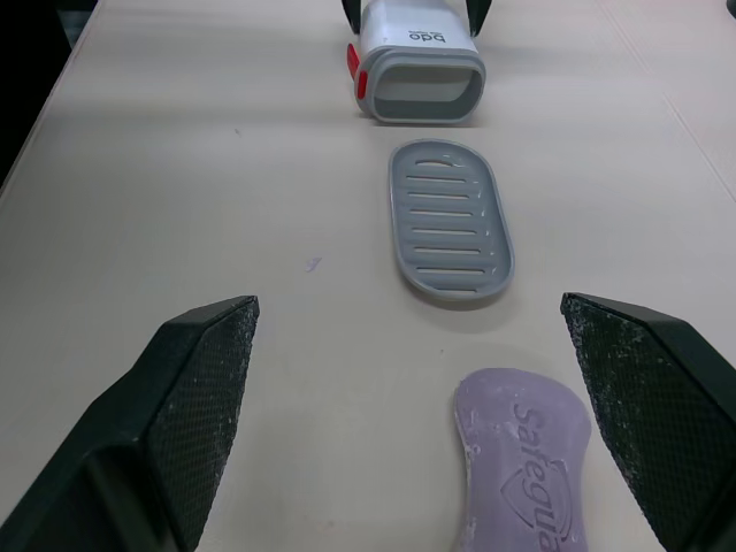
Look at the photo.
3D dist the soap @ (x=522, y=470) to pixel (x=465, y=359): 5.0 centimeters.
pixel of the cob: No cob in this image.
pixel (x=618, y=335) depth: 8.1 centimeters.
